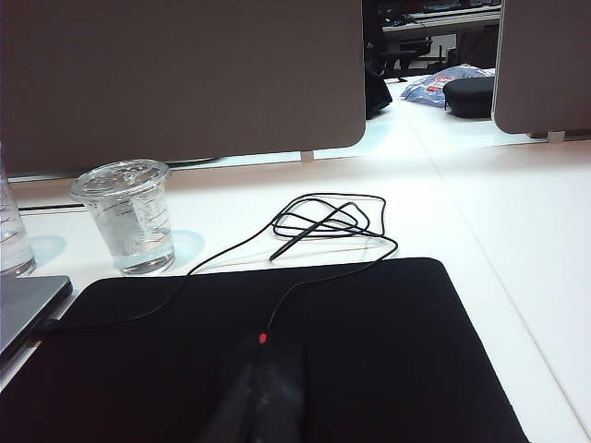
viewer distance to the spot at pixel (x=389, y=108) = 104 cm.
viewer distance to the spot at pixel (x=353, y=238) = 48 cm.
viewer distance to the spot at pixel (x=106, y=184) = 41 cm.
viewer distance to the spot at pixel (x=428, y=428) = 26 cm.
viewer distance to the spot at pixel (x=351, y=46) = 63 cm.
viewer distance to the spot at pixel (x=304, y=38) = 63 cm.
